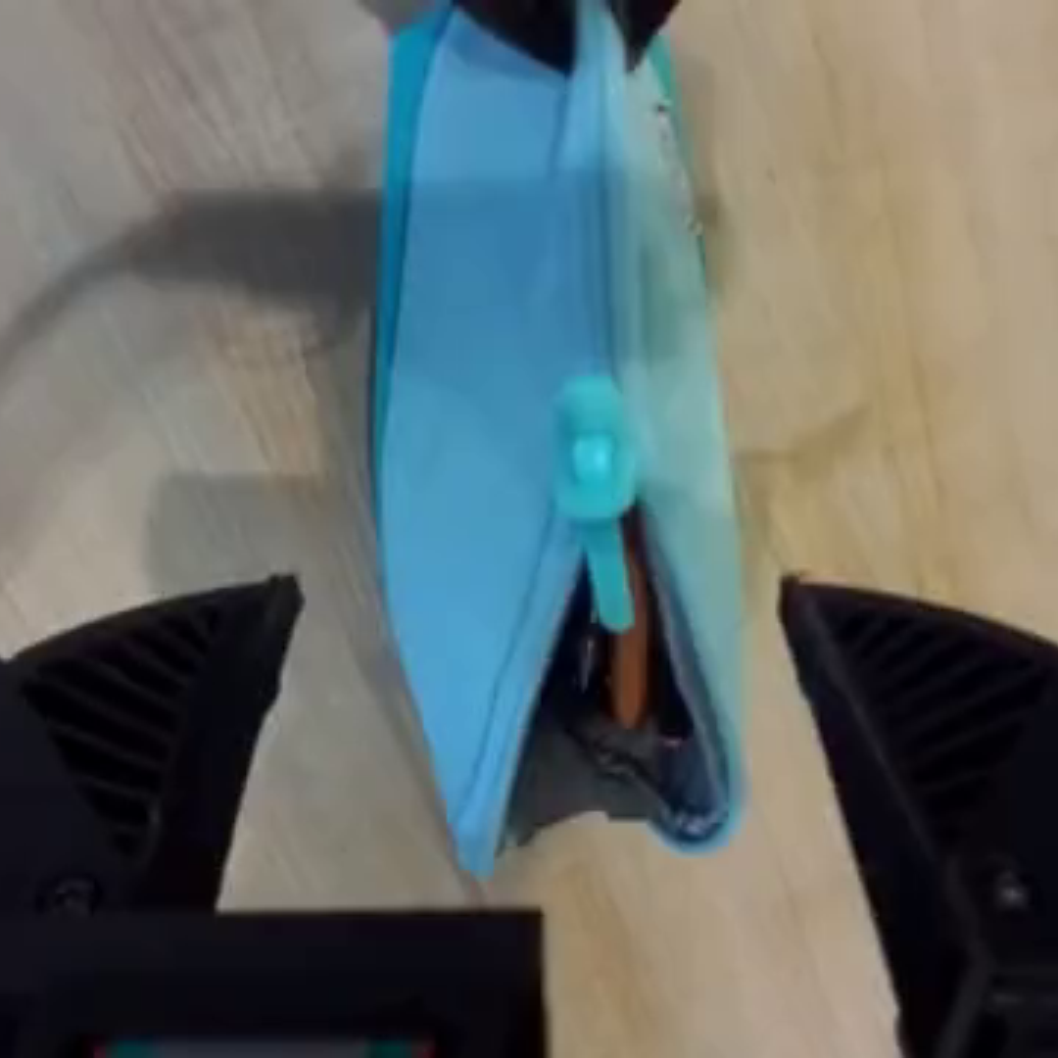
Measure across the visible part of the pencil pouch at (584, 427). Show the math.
Physical size ≈ 9.6 cm
Opposite edges: (370, 447), (721, 415)
Apparent size = √((721 - 370)² + (447 - 415)²) = 352 px
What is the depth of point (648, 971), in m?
0.392
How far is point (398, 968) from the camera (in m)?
0.096
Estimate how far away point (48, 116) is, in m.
0.279
